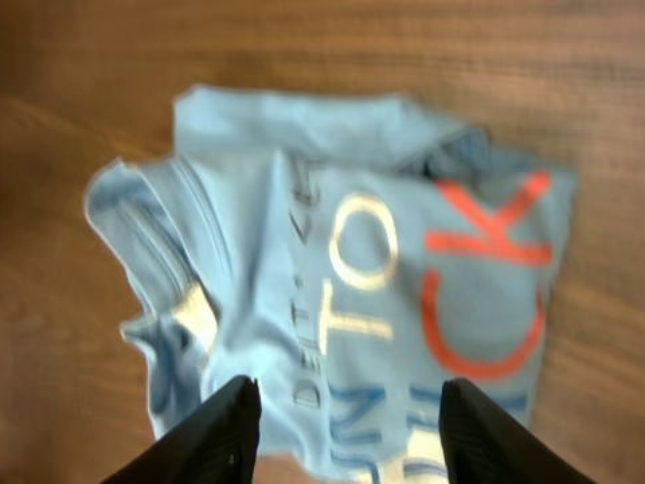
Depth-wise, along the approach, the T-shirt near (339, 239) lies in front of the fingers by 10.0 centimetres.
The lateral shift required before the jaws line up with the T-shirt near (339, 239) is 0.4 centimetres left.
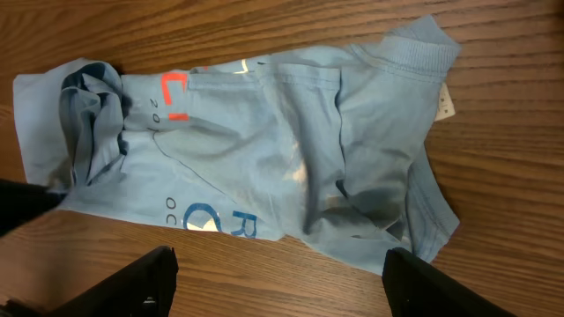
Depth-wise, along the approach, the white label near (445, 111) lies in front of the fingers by 13.6 centimetres.
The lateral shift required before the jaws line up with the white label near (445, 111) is 12.3 centimetres right.
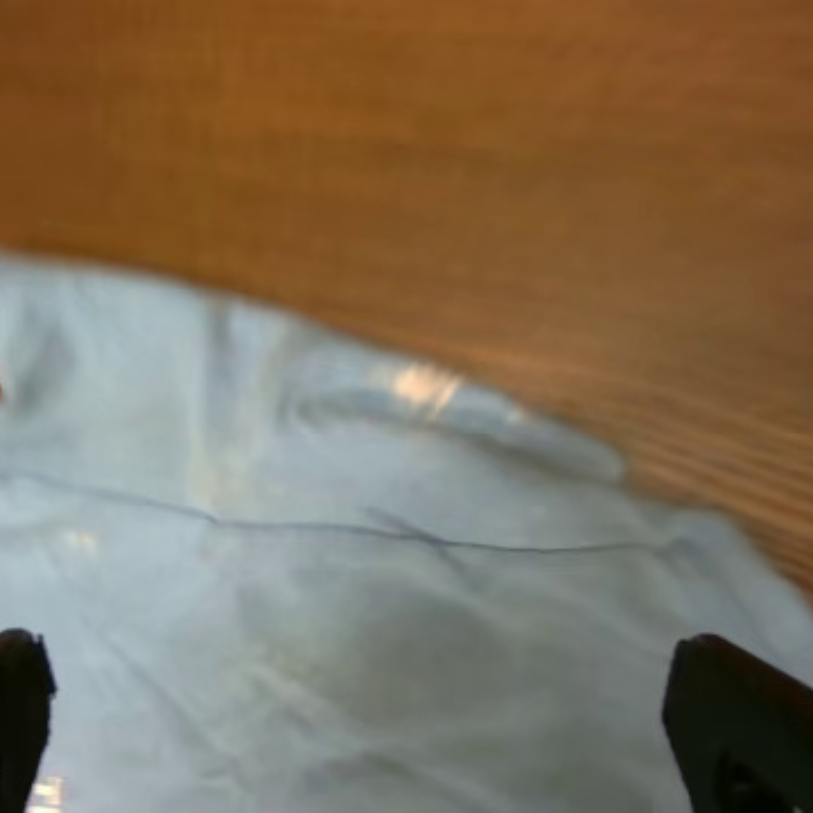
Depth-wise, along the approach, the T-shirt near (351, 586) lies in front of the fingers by 9.4 centimetres.
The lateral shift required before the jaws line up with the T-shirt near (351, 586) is 0.2 centimetres left.
